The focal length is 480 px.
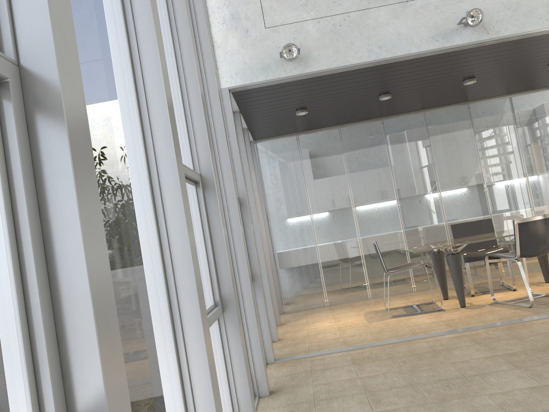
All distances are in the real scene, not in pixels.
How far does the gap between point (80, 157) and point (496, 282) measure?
22.5 feet

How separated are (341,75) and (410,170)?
9.37 ft

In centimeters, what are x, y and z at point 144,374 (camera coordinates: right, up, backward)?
(-40, -51, -145)

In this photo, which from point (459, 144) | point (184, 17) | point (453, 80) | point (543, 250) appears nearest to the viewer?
point (184, 17)

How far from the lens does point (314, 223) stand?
23.9 feet

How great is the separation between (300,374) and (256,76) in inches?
110

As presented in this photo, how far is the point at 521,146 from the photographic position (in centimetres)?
726

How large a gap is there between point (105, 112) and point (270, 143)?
5970mm

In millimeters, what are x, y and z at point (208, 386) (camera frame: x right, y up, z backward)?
(-251, -688, -1814)

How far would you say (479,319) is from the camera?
481 cm

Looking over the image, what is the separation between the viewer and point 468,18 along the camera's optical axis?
14.5 ft

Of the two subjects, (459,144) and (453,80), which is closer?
(453,80)

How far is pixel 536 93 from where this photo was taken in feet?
23.8

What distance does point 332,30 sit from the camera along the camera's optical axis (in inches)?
184

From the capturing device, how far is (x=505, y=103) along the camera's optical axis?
7298 millimetres

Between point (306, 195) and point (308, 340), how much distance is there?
8.76 feet

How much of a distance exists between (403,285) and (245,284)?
419 cm

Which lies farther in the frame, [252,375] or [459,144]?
[459,144]

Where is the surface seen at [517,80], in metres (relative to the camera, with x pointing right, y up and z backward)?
(3.29, 1.70, -6.44)

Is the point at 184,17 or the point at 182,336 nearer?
the point at 182,336

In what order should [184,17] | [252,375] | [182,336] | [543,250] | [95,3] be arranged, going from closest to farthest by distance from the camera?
[95,3]
[182,336]
[184,17]
[252,375]
[543,250]

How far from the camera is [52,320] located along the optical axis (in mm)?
925

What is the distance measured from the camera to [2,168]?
901 mm
